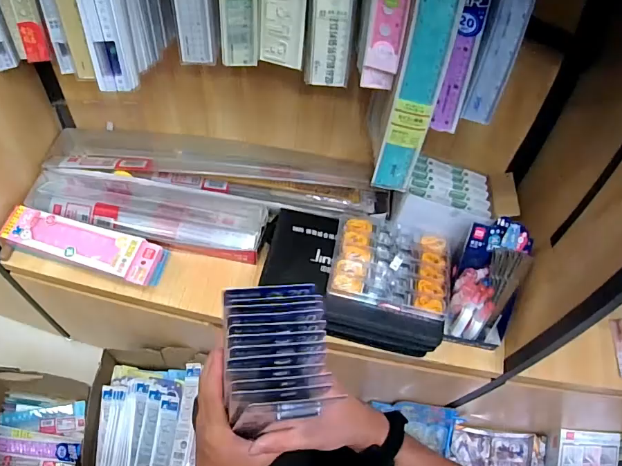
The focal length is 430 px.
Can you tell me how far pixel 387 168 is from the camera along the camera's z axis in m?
0.535

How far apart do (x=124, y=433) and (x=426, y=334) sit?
1.834ft

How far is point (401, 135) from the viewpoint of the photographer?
0.487 m

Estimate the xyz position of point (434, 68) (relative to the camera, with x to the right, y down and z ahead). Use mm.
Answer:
(140, -169, 416)

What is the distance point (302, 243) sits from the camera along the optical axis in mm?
642

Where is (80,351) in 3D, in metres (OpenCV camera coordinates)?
(-0.585, 0.309, 0.958)

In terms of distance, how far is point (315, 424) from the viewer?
34.8 centimetres

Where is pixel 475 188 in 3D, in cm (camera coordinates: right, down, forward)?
(26.9, -7.2, 65.2)

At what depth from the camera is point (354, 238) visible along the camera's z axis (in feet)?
2.055

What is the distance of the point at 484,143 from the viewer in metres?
0.652

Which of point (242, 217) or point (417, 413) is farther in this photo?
point (417, 413)

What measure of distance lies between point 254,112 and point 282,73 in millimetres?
102

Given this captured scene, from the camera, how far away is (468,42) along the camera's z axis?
43.1 centimetres

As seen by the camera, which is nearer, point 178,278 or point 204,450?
point 204,450

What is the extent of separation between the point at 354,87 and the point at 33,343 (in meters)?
0.989

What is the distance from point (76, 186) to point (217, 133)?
0.885 feet

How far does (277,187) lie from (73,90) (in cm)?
40.8

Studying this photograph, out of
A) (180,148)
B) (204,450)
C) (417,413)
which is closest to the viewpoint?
(204,450)

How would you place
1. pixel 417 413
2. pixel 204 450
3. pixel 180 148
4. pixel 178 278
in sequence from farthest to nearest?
pixel 417 413
pixel 180 148
pixel 178 278
pixel 204 450

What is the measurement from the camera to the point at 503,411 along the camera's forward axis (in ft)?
3.204

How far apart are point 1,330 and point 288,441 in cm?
98.1

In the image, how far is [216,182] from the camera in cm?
71.3
